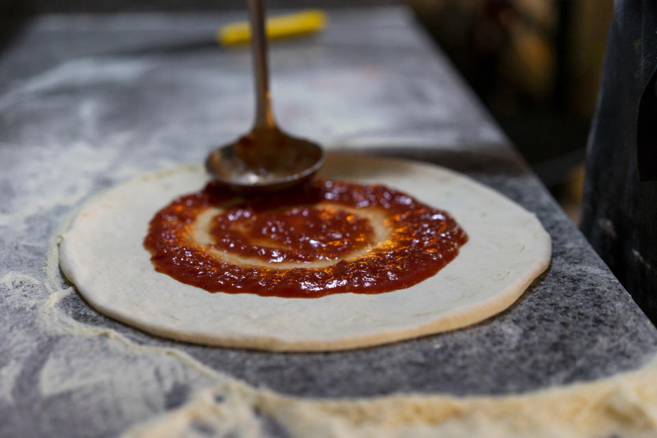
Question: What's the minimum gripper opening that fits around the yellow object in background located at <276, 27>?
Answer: approximately 2.9cm

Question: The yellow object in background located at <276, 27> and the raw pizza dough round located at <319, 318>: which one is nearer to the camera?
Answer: the raw pizza dough round

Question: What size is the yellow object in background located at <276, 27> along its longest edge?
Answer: approximately 14.6cm

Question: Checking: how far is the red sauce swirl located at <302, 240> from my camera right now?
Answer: approximately 61.1cm

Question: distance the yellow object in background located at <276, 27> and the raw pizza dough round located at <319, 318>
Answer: approximately 74.4cm

